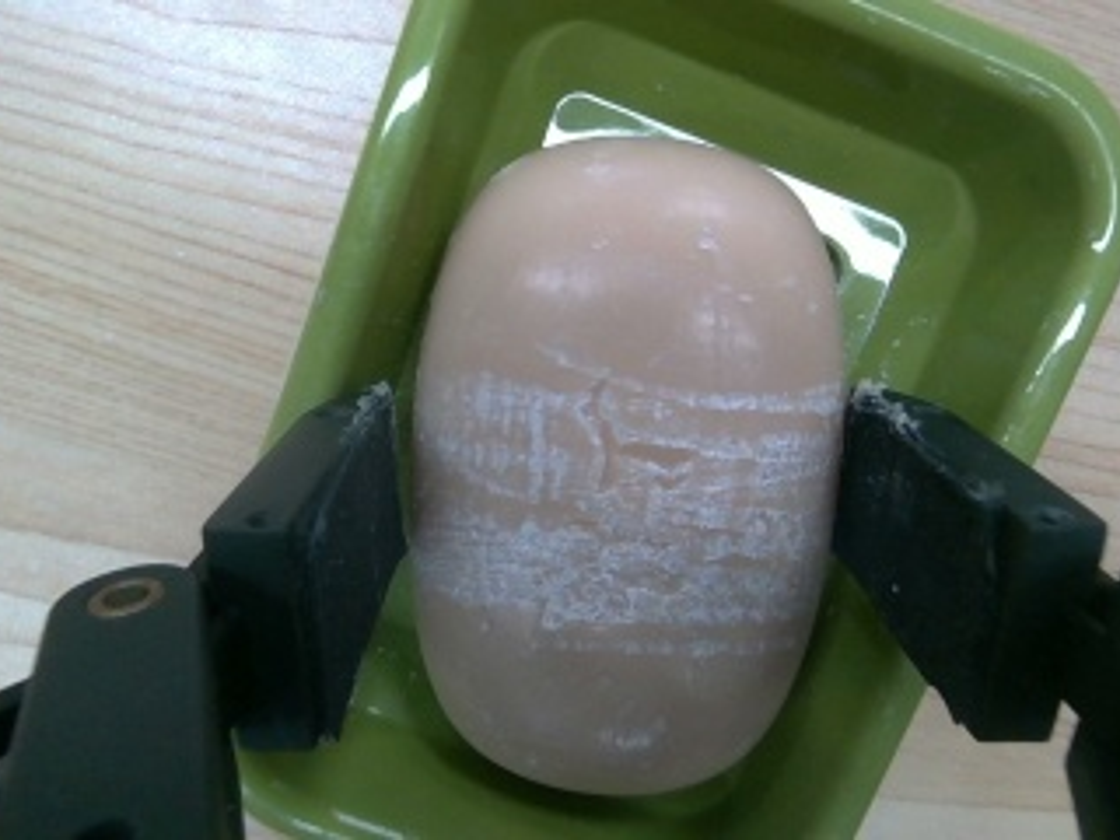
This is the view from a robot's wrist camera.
Can the hand, opened 1.5 inches, get around the beige oval soap at 624,411? Reply YES or NO.
NO

How long is the beige oval soap at 624,411 (inches)? No need to be exact.
Approximately 3 inches.

Using depth, how far is the slotted green tray at 946,145 from the beige oval soap at 624,411 (inches)? No need to be exact.
Close to 3 inches.

What distance is the beige oval soap at 624,411 from the camera at (inches)? No need to be exact.
3 inches from the camera.

